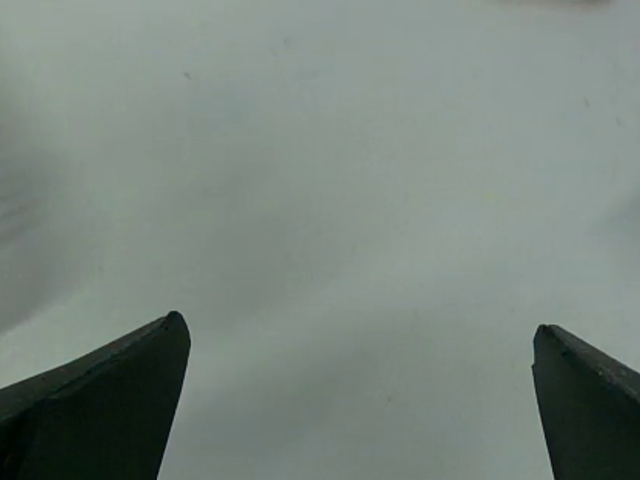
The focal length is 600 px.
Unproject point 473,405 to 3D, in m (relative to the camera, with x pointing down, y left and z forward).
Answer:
(0.120, -0.111, 0.423)

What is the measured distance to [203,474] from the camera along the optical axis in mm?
369

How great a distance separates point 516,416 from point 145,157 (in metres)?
0.32

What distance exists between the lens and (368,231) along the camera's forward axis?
0.44 metres

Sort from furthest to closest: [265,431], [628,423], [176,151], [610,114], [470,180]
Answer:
[610,114] → [470,180] → [176,151] → [265,431] → [628,423]

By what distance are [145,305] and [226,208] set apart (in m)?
0.08

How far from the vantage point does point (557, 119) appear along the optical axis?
1.691 ft

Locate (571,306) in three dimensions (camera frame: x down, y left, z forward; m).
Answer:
(0.054, -0.203, 0.466)

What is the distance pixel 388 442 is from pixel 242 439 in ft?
0.32

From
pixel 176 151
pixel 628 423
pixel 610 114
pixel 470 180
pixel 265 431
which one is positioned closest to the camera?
pixel 628 423

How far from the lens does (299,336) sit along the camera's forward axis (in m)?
0.41

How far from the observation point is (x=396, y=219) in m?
0.45

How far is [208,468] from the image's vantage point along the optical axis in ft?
1.22

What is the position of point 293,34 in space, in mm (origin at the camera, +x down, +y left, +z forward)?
(-157, 20, 470)

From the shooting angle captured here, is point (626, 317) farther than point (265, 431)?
Yes

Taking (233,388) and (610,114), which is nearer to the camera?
(233,388)

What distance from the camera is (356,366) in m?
0.41

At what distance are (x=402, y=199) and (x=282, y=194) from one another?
0.301 ft

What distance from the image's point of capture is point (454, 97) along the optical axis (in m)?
0.49

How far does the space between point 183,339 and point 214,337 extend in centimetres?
24.7

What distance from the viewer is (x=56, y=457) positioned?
94mm

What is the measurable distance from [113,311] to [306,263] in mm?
128

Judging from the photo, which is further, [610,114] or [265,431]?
[610,114]
